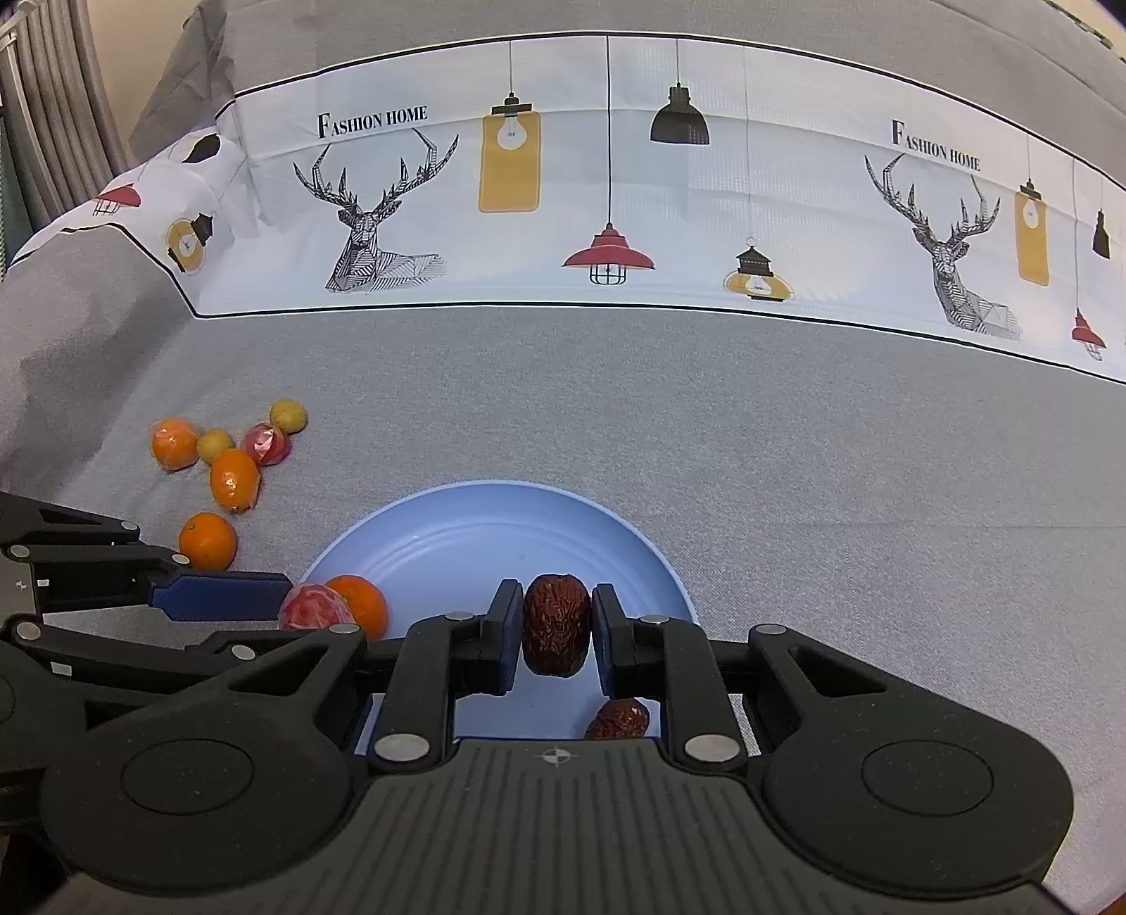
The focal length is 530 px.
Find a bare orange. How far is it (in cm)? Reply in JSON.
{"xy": [236, 478], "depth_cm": 29.1}
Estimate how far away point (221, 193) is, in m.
0.452
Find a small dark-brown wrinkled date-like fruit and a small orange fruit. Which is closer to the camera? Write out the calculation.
Small dark-brown wrinkled date-like fruit: pixel (557, 602), depth ≈ 13.5 cm
Small orange fruit: pixel (209, 541), depth ≈ 25.9 cm
Comparison: 13.5 < 25.9
Closer: small dark-brown wrinkled date-like fruit
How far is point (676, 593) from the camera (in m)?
0.232
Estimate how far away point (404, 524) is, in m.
0.273
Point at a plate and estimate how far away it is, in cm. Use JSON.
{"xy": [440, 551], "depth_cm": 27.3}
